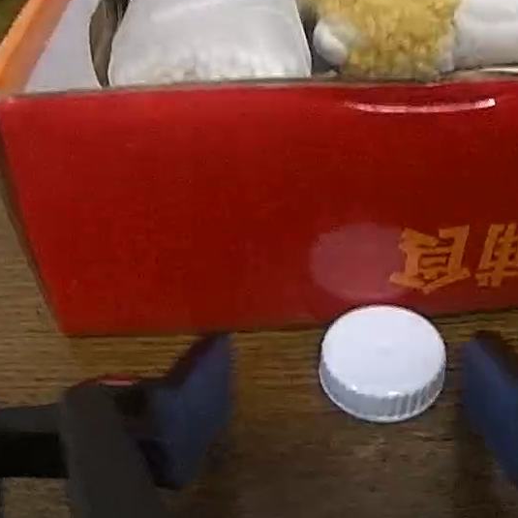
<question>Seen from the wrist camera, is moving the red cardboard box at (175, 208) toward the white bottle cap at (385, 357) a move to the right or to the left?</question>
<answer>right</answer>
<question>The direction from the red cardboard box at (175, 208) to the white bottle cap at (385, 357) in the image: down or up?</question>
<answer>down</answer>
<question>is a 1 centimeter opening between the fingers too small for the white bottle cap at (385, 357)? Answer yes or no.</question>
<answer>yes</answer>
